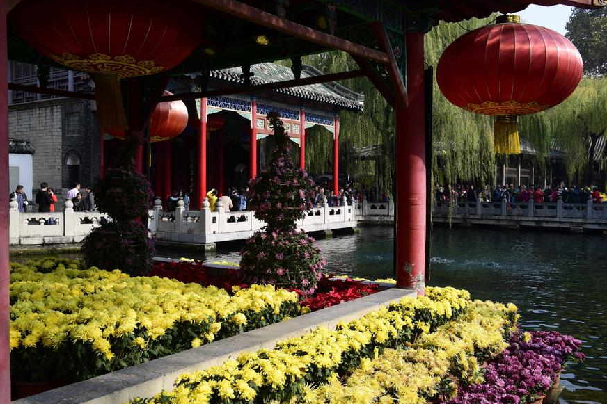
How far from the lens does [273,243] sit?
470 centimetres

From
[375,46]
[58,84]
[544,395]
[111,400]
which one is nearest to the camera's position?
[111,400]

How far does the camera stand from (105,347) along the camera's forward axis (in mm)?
2780

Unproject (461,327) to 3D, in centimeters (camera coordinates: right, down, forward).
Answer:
(127, 101, 460)

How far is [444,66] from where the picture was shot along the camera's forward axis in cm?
460

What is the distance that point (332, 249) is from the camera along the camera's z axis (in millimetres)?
14702

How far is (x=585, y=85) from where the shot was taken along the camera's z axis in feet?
74.4

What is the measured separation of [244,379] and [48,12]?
2.31 meters

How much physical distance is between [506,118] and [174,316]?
3116mm

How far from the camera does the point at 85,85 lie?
1787 centimetres

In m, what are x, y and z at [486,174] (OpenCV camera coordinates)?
(7.05, -1.04, 21.99)

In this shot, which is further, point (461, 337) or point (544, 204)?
point (544, 204)

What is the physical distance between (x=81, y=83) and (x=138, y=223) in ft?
47.4

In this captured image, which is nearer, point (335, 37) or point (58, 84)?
point (335, 37)

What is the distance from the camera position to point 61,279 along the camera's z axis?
168 inches

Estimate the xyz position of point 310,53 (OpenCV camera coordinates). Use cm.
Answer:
(7, -138, 530)

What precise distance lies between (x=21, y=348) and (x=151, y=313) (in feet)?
2.18

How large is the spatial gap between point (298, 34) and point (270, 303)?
1.80 meters

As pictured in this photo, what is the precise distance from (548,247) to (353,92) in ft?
26.5

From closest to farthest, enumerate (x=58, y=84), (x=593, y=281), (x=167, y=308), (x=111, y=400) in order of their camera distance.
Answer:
(x=111, y=400), (x=167, y=308), (x=593, y=281), (x=58, y=84)

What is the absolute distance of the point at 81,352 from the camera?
279 centimetres

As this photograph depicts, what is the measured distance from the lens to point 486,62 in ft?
13.9
